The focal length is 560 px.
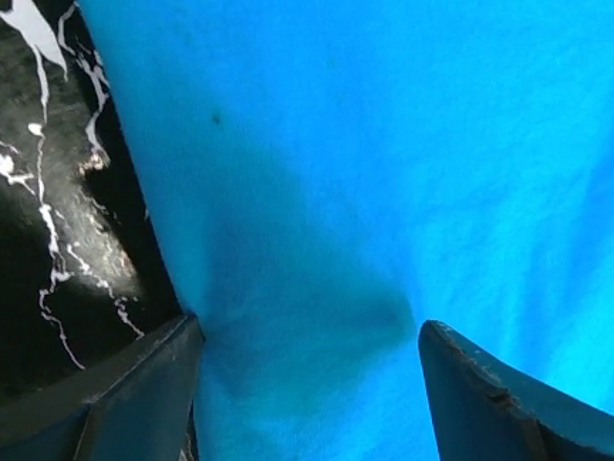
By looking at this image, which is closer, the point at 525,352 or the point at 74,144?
the point at 74,144

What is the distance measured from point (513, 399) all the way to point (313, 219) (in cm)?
7.4

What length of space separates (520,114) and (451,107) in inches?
1.17

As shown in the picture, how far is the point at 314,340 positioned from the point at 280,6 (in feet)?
0.29

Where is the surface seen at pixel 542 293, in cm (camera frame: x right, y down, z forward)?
(8.3, 2.2, 19.2)

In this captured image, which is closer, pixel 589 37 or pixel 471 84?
pixel 471 84

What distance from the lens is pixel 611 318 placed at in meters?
0.21

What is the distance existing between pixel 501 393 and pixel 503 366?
0.02m

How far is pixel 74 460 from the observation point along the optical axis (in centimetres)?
7.5

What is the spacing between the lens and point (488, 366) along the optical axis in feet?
0.35

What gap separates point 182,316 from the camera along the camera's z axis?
142 mm

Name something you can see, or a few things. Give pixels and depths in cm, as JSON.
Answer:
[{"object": "blue cloth", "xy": [427, 133], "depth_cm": 16.2}]

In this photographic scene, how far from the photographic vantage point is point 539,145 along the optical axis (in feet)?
0.60

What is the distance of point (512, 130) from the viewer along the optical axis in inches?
6.99

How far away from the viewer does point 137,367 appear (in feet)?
0.34

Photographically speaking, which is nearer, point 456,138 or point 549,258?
point 456,138

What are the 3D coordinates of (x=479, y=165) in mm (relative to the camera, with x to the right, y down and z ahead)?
(54, -20, 172)

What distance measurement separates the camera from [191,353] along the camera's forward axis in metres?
0.14
